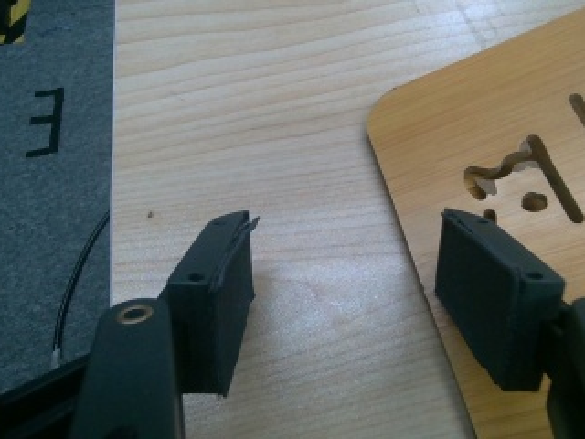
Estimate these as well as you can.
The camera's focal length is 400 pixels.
From the camera's point of view, is pixel [99, 209] or pixel [507, 308] farther away? -> Pixel [99, 209], by depth.
What's the straight distance from pixel [476, 81] over to pixel [562, 196] (mm)? -> Somewhere around 40 mm.
Now find how far pixel [375, 421] is from pixel [99, 209]. [mm] -> Somewhere around 863 mm.
